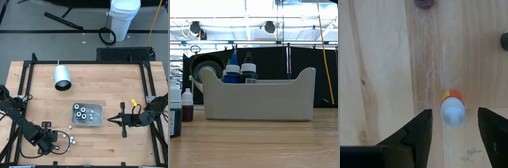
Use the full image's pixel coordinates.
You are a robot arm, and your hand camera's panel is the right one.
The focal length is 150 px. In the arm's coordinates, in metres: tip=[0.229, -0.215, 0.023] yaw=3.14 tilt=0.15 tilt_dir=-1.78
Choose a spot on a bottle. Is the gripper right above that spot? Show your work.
Bottle: pixel (452, 107)
Going straight down, the gripper lands at: (454, 111)
Offset right in the image ≈ -0.002 m
Offset up in the image ≈ 0.006 m
Image right, in the arm's axes = (cos(yaw), sin(yaw)) = (cos(3.14), sin(3.14)) = (-1.000, 0.002)
Image up, in the arm's axes = (-sin(yaw), cos(yaw)) = (-0.002, -1.000)
Move = offset right × image right + offset up × image up = -0.002 × (-1.000, 0.002) + 0.006 × (-0.002, -1.000) = (0.002, -0.006) m
Target = tip + move = (0.229, -0.215) + (0.002, -0.006) = (0.231, -0.221) m
Distance to move = √(0.002² + (-0.006)²) = 0.006 m
Lined up (within 0.02 m)? 0.006 < 0.02, so yes
